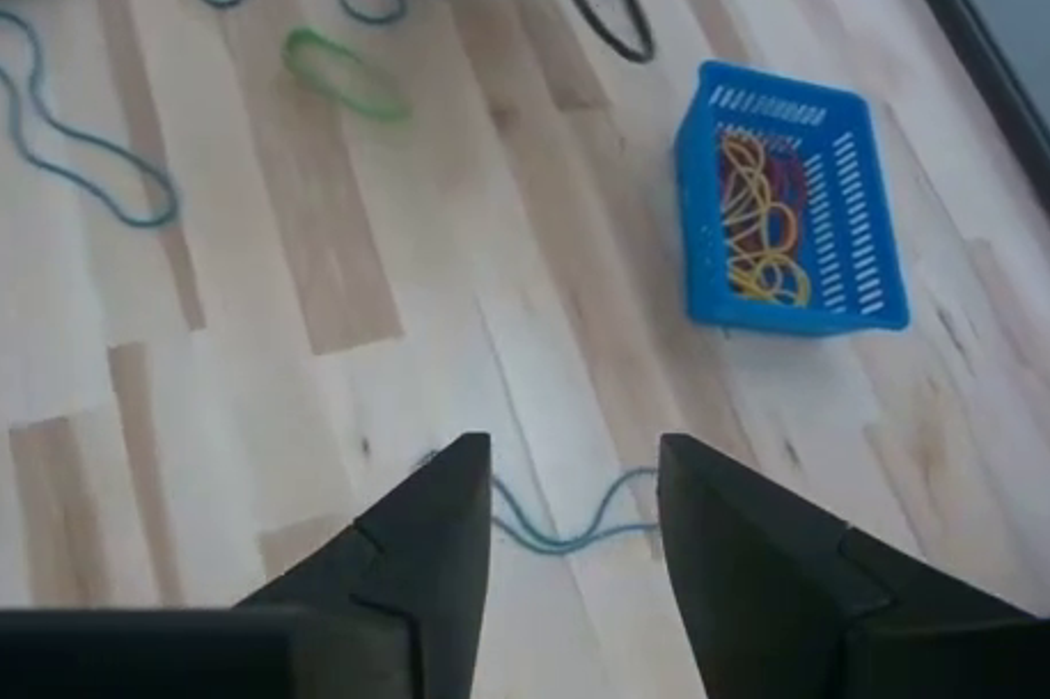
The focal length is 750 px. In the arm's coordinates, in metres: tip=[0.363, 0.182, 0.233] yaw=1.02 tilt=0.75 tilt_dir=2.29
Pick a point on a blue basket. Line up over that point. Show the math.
Blue basket: pixel (812, 118)
Where the gripper would land: (385, 554)
Error right in the image ≈ 0.243 m
Error up in the image ≈ 0.260 m
Image right, in the arm's axes = (cos(yaw), sin(yaw)) = (cos(1.02), sin(1.02)) = (0.523, 0.852)
Image up, in the arm's axes = (-sin(yaw), cos(yaw)) = (-0.852, 0.523)
Move = error right · image right + error up · image up = 0.243 · (0.523, 0.852) + 0.260 · (-0.852, 0.523) = (-0.094, 0.343) m
Goal = tip + move = (0.363, 0.182) + (-0.094, 0.343) = (0.269, 0.525) m
Length of the move = √((-0.094)² + 0.343²) = 0.356 m
Already lined up (within 0.02 m)? 0.356 ≥ 0.02, so no
